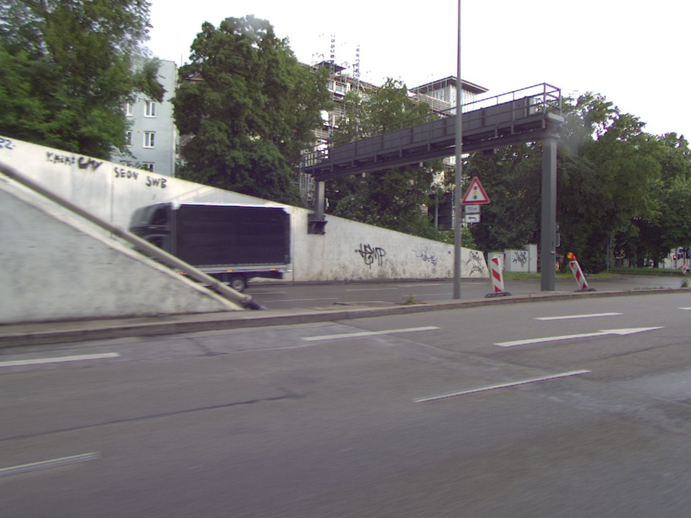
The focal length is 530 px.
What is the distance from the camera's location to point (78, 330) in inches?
307

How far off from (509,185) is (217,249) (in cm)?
3052

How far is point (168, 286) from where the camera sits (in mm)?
9831

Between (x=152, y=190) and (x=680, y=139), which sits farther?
(x=680, y=139)

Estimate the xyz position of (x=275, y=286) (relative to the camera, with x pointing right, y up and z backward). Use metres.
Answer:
(-2.97, -1.10, -22.11)

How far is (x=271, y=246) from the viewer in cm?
2070

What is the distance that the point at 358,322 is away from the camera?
10012 millimetres

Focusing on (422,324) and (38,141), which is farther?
(38,141)

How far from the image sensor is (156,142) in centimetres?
4578

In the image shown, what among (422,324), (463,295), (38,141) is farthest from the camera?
(38,141)

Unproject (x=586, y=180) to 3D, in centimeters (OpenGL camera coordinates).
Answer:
(1866, 592, -4281)

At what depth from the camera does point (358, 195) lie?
34270 millimetres

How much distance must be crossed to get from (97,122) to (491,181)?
30.7 m

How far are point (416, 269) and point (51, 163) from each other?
20.6 meters

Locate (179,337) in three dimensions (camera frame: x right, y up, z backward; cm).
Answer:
(-261, -119, -809)

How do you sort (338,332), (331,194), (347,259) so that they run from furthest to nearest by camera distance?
(331,194) > (347,259) > (338,332)

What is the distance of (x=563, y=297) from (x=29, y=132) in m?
21.9

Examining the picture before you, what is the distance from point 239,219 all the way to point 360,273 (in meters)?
11.1

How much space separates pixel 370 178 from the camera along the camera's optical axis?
3374 centimetres

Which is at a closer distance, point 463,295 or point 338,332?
point 338,332

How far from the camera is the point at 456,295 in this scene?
47.7 feet

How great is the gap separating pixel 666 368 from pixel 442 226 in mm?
27881

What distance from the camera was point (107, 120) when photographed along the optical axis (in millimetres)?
22527
